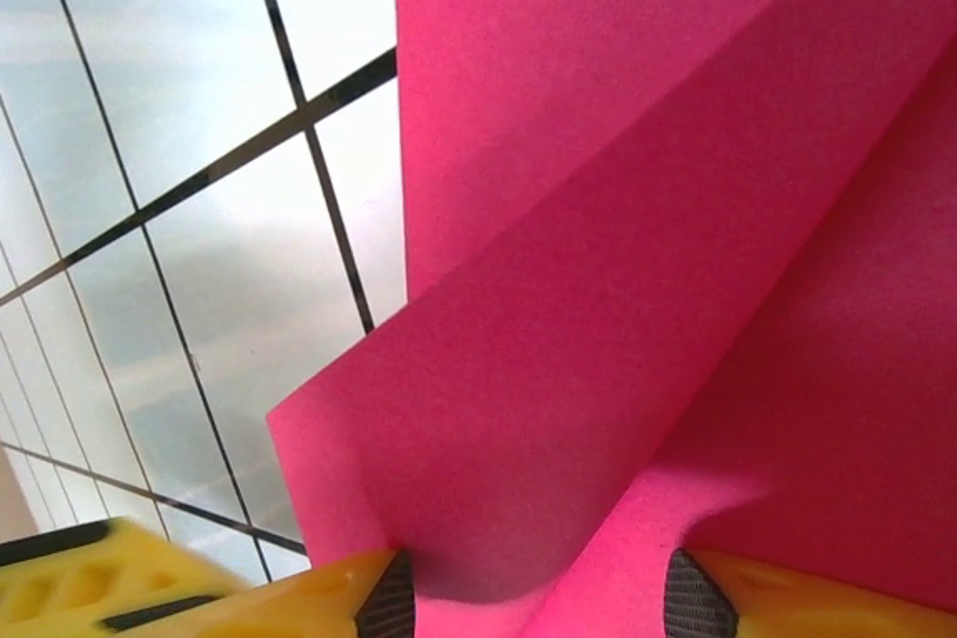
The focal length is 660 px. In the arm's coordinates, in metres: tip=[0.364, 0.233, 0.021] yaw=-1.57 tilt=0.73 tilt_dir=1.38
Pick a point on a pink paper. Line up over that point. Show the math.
Pink paper: pixel (889, 388)
Where the gripper would land: (578, 554)
Offset right in the image ~ 0.037 m
Offset up in the image ~ 0.035 m
Image right, in the arm's axes = (cos(yaw), sin(yaw)) = (cos(-1.57), sin(-1.57)) = (0.001, -1.000)
Image up, in the arm's axes = (-sin(yaw), cos(yaw)) = (1.000, 0.001)
Move = offset right * image right + offset up * image up = 0.037 * (0.001, -1.000) + 0.035 * (1.000, 0.001) = (0.035, -0.037) m
Target = tip + move = (0.364, 0.233) + (0.035, -0.037) = (0.399, 0.196) m
Length of the move = sqrt(0.035**2 + (-0.037)**2) = 0.051 m
Already lined up (within 0.02 m)? 0.051 >= 0.02, so no
